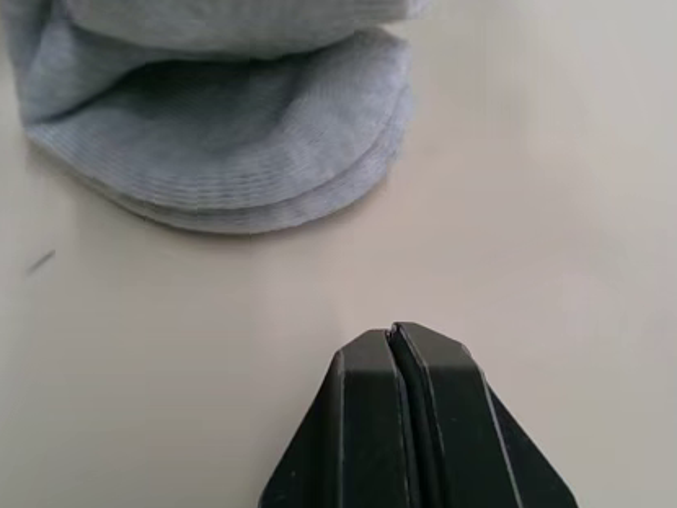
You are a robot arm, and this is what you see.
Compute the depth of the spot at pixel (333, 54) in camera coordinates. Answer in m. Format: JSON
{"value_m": 0.160}
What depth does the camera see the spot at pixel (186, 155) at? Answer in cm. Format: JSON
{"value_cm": 15.3}
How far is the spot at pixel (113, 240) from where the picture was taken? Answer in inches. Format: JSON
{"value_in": 6.0}
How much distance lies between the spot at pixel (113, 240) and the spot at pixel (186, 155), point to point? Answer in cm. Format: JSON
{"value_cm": 2.6}
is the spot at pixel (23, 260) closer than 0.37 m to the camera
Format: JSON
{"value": true}
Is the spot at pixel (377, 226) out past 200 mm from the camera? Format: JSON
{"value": false}
